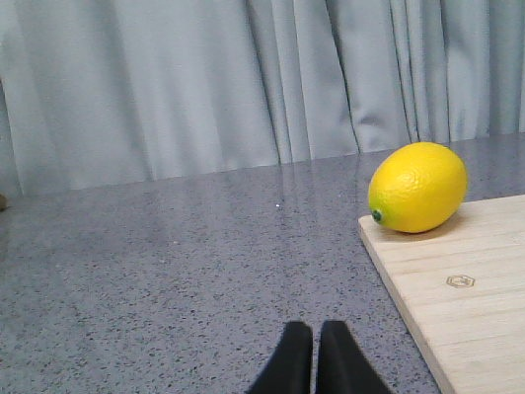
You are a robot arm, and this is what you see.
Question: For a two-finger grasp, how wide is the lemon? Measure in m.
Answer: 0.075 meters.

